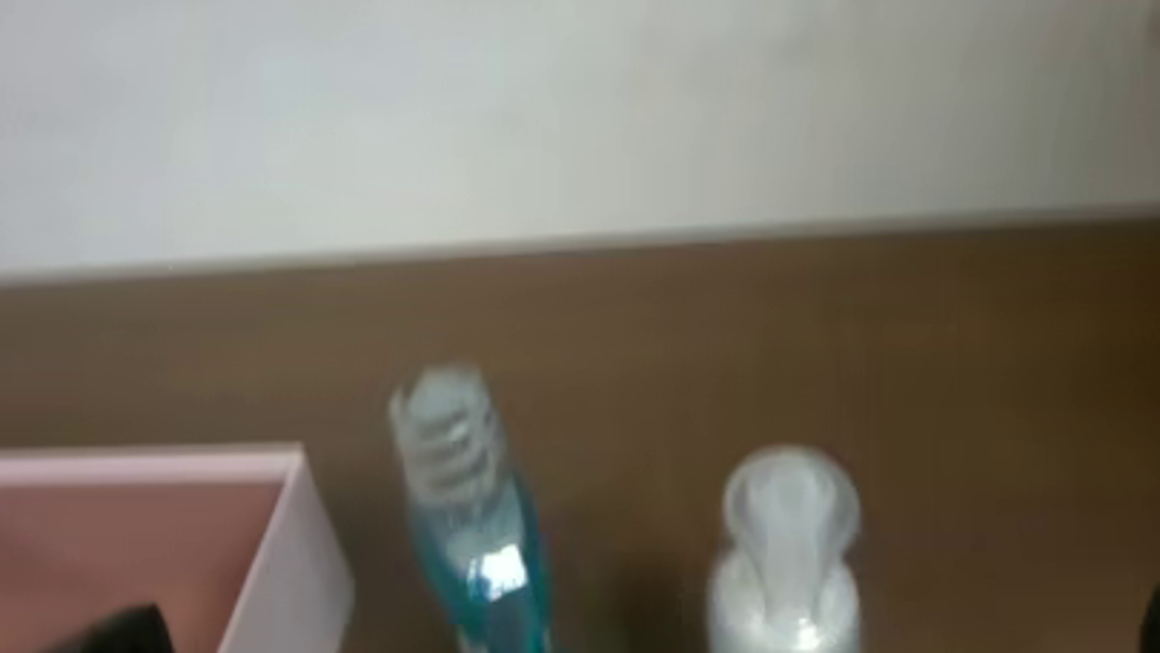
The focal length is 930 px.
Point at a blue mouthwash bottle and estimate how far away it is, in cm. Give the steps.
Location: (468, 496)
Edges: (440, 595), (545, 568)
Size in pixels = √((545 − 440)² + (595 − 568)²) = 108 px
Physical size ≈ 3.3 cm
Depth = focal length × physical size ÷ size in pixels = 930 × 3.3 ÷ 108 = 28.4 cm
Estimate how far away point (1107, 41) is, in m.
0.59
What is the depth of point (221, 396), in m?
0.56
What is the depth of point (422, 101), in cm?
61.8
